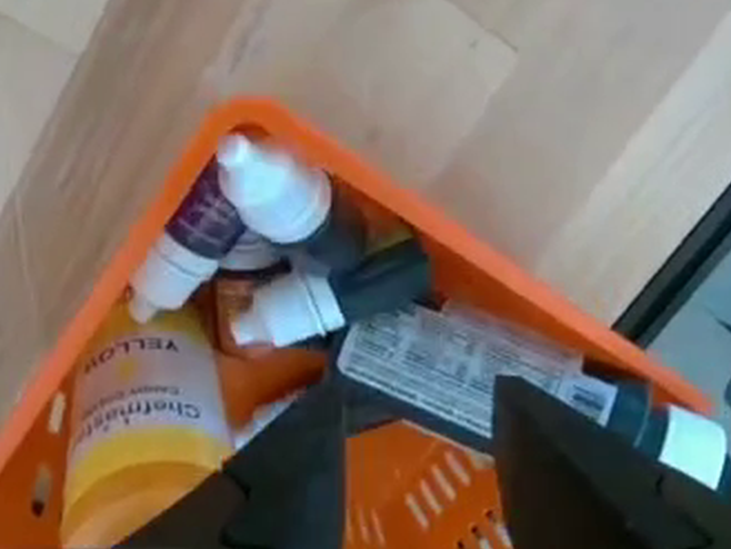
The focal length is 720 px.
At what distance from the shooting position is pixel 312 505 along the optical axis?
73 mm

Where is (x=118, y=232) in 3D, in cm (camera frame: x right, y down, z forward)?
(-6.2, -1.1, 18.0)

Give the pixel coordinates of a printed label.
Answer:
(487, 370)

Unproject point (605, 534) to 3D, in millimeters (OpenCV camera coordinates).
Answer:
(23, 25, 69)

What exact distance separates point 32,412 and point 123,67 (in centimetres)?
7.9

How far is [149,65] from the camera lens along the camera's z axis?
162 mm

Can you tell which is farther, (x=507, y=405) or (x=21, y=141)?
(x=21, y=141)

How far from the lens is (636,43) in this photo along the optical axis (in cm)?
19.5

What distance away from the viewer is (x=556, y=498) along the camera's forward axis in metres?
0.081

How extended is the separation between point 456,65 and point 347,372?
82 millimetres

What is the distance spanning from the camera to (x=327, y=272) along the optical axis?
0.509 feet

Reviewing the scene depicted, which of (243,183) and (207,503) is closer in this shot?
(207,503)

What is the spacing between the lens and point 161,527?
2.47 inches

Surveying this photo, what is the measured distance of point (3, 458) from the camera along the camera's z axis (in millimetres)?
135

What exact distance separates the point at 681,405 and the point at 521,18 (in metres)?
0.104

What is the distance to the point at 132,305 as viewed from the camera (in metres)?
0.158

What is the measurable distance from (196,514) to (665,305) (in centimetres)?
21.2

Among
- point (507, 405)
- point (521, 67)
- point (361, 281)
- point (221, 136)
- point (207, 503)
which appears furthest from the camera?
point (521, 67)
